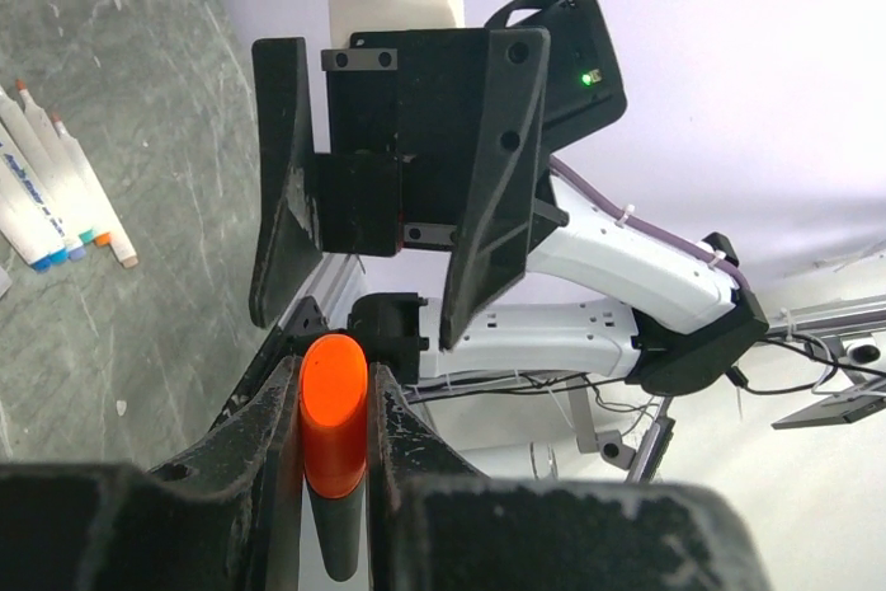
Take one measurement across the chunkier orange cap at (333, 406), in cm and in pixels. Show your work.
Physical size: about 3.7 cm
Edges: (333, 334), (333, 498)
Size in pixels = 498 - 334 = 164 px
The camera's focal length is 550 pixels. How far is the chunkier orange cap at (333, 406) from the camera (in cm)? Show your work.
Distance = focal length * physical size / size in pixels = 550 * 3.7 / 164 = 12.4 cm
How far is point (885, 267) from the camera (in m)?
0.753
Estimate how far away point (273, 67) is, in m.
0.228
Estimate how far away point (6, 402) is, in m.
0.297
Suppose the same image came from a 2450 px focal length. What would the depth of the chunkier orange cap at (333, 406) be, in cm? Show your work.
Distance = focal length * physical size / size in pixels = 2450 * 3.7 / 164 = 55.3 cm
